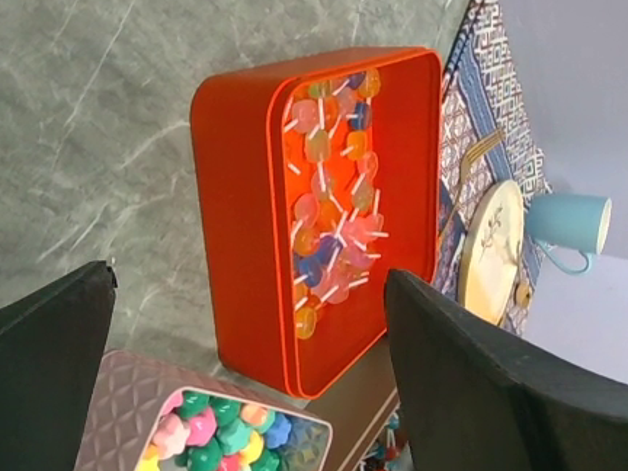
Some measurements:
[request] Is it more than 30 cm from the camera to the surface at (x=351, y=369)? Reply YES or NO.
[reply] YES
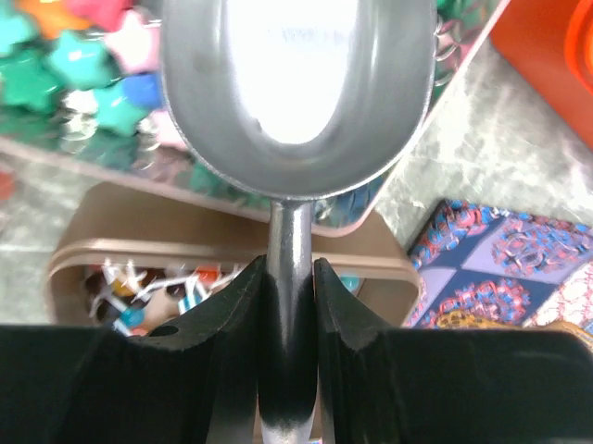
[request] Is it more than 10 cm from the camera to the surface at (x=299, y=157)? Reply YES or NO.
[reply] YES
